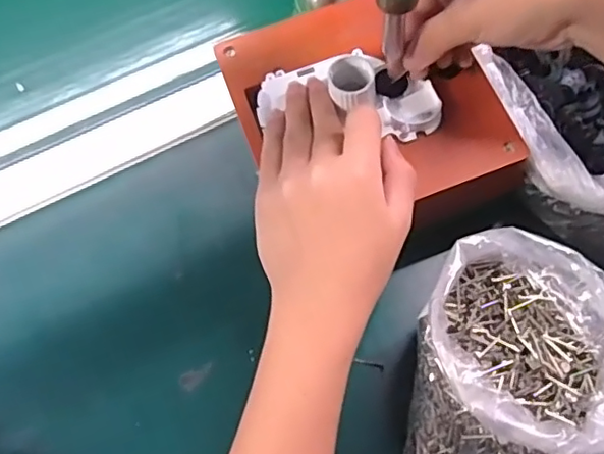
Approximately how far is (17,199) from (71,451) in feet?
1.134

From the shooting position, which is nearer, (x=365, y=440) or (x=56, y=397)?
(x=365, y=440)

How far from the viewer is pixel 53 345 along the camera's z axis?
0.407 metres

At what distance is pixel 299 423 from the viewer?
0.296 meters

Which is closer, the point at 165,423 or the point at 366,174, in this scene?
the point at 366,174

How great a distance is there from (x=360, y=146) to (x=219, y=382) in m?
0.177

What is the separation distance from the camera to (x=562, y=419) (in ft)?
0.938

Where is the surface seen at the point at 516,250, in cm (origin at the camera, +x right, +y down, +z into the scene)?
(11.7, 1.3, 31.4)

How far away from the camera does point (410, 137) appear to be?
0.350 m

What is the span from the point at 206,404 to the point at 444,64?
0.251m

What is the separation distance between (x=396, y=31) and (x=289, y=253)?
0.438 feet

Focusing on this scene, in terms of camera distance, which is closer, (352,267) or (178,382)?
(352,267)

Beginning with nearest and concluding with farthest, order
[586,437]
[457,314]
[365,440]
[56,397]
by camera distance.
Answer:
[586,437], [457,314], [365,440], [56,397]

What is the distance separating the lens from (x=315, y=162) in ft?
1.012

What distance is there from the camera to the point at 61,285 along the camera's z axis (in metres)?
0.427

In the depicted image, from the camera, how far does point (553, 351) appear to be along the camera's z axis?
302 millimetres

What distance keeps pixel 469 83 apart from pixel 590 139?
0.089 meters

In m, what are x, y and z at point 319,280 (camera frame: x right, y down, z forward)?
(0.010, 0.026, 0.302)

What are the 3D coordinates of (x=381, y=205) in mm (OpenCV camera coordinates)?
(41, -11, 304)

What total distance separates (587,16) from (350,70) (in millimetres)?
128

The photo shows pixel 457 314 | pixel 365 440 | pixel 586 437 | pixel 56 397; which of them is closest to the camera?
pixel 586 437

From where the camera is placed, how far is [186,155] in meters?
0.458

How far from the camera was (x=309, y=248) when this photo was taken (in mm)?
303
